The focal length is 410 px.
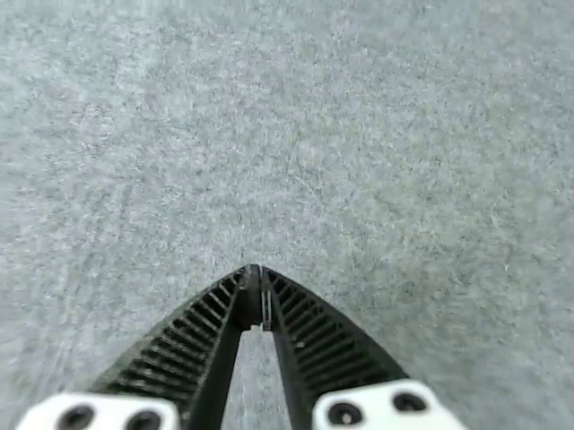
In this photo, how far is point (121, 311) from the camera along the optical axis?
0.233m

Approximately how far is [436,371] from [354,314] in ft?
0.169

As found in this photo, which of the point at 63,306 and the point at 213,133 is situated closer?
the point at 63,306

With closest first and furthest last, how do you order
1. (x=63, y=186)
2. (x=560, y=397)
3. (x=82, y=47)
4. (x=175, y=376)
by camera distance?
(x=175, y=376)
(x=560, y=397)
(x=63, y=186)
(x=82, y=47)

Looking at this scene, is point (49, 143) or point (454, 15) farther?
point (454, 15)

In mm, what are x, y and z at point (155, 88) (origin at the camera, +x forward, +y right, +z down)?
(306, -91, -91)

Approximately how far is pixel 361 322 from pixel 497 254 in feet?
0.318

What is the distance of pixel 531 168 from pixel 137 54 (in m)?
0.301

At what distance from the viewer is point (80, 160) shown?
276 millimetres

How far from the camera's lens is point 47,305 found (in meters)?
0.233

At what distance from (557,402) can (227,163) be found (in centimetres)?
23.6

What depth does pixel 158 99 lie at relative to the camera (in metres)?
0.301

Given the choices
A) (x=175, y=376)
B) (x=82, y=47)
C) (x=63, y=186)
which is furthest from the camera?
(x=82, y=47)

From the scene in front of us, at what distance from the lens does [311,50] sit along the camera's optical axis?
1.080ft

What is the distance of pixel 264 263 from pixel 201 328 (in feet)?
0.477

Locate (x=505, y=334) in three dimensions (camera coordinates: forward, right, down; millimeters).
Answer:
(232, 129, 71)

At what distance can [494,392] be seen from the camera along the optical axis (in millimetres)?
219

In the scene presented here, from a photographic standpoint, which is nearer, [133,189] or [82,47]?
[133,189]

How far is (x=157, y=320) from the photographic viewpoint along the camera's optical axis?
23.1 centimetres

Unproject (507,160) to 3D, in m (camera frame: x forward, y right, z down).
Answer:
(0.284, 0.159, -0.034)

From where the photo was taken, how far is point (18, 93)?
30.1 cm

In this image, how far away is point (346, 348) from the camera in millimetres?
91

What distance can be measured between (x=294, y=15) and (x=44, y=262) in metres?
0.267
